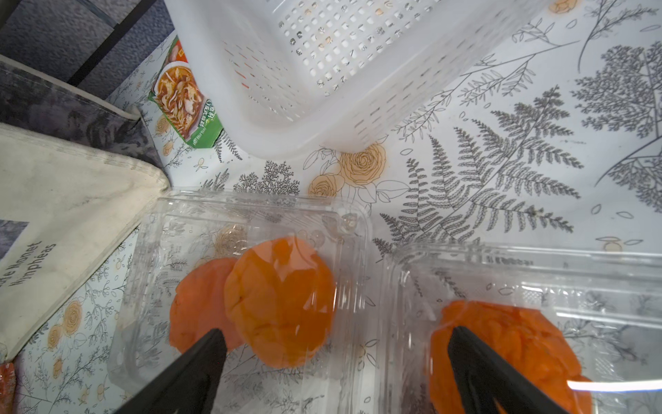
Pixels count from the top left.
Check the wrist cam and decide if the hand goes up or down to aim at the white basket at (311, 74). up
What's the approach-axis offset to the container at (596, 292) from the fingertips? about 3.2 cm
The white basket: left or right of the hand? left
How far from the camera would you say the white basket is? about 22.5 cm
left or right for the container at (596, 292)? right
